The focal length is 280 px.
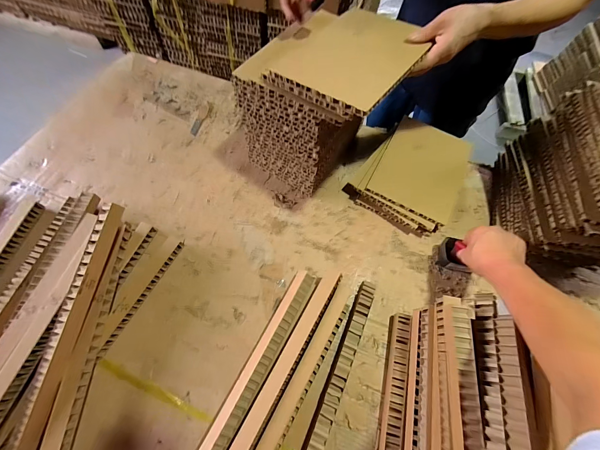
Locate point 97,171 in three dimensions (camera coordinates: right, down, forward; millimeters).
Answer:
(-479, -126, 652)

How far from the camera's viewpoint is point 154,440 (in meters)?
0.427

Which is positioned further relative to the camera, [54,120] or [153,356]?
[54,120]

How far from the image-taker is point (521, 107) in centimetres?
155.2

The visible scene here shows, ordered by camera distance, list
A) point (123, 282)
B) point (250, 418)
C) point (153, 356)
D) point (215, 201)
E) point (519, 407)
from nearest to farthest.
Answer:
point (519, 407) < point (250, 418) < point (153, 356) < point (123, 282) < point (215, 201)

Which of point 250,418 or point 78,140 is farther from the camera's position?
point 78,140

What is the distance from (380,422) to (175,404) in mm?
336

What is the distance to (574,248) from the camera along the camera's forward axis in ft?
1.613

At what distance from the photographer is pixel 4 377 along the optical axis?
0.387m

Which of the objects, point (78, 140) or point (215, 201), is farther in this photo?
point (78, 140)

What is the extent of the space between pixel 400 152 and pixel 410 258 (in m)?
0.251

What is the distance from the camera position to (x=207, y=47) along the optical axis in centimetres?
100.0

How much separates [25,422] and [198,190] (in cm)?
45.6

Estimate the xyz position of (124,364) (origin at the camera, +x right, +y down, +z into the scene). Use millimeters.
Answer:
(-298, 238, 470)

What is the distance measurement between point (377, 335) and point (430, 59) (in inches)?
18.84

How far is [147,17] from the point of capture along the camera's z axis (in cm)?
101.6

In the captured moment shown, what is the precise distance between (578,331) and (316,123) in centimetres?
40.6

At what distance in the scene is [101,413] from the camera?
43.8cm

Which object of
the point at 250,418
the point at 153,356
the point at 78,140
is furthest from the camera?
the point at 78,140

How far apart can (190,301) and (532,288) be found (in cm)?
53.0

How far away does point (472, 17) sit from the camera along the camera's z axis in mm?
431

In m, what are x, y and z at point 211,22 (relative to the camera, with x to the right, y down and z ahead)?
(-0.286, -0.656, 0.893)

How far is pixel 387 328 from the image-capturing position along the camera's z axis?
20.40 inches
